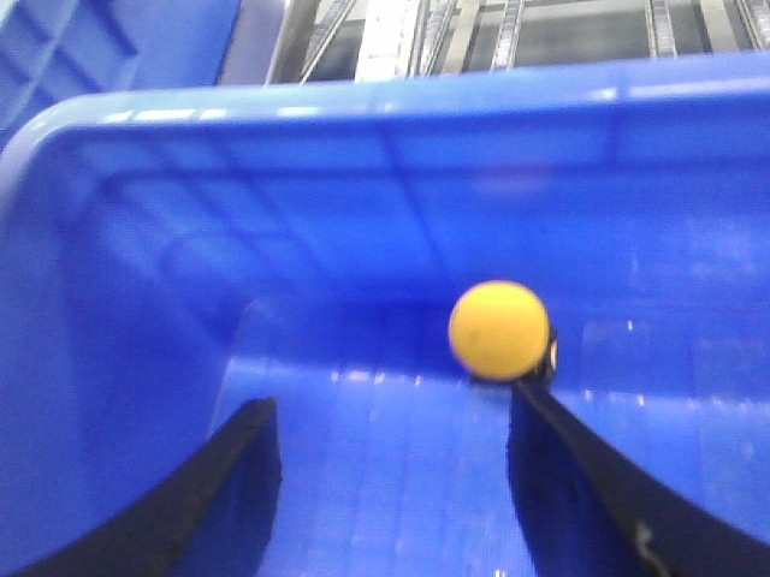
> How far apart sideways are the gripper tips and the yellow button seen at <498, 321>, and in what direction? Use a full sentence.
For the fingers to line up with the yellow button seen at <498, 321>, the hand should shift 4.1 centimeters right.
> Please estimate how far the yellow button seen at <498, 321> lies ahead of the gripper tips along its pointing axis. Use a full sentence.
Counting only the direction the gripper points, the yellow button seen at <498, 321> is ahead of the jaw tips by 10.0 centimeters.
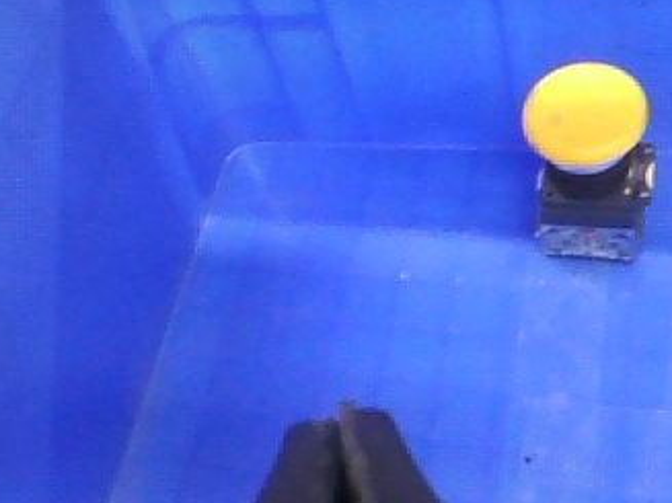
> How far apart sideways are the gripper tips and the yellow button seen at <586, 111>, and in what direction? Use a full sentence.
For the fingers to line up with the yellow button seen at <586, 111>, the hand should shift 7.8 centimeters right.
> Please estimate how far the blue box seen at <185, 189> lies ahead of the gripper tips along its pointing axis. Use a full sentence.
Counting only the direction the gripper points, the blue box seen at <185, 189> is ahead of the jaw tips by 28.0 centimeters.
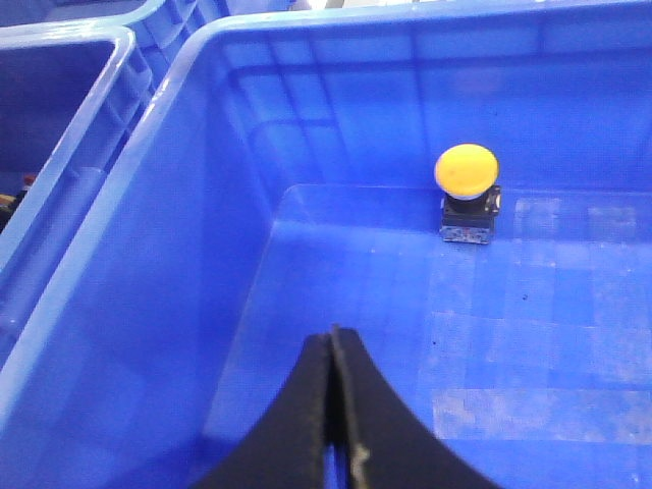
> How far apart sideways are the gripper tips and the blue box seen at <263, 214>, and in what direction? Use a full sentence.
For the fingers to line up with the blue box seen at <263, 214>, the hand should shift 5.0 centimeters left.
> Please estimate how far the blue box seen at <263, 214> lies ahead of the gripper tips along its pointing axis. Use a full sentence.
Counting only the direction the gripper points, the blue box seen at <263, 214> is ahead of the jaw tips by 27.8 centimeters.
